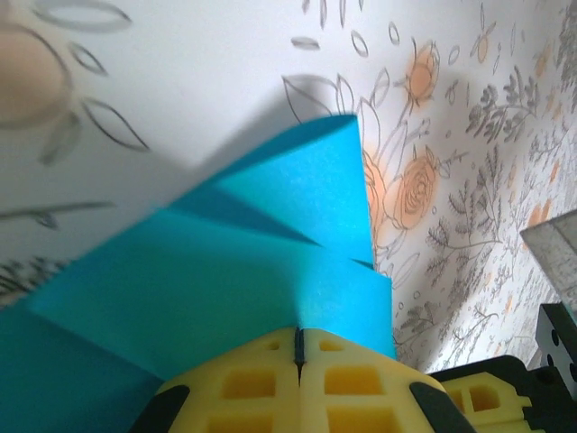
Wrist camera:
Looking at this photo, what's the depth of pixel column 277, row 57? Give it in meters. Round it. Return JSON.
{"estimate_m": 0.07}
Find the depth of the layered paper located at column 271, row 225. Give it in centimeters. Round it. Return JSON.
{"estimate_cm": 8}
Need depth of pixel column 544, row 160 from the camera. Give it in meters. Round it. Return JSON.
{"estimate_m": 0.26}
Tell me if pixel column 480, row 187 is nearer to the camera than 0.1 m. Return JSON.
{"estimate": false}
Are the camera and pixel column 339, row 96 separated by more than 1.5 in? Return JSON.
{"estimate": true}
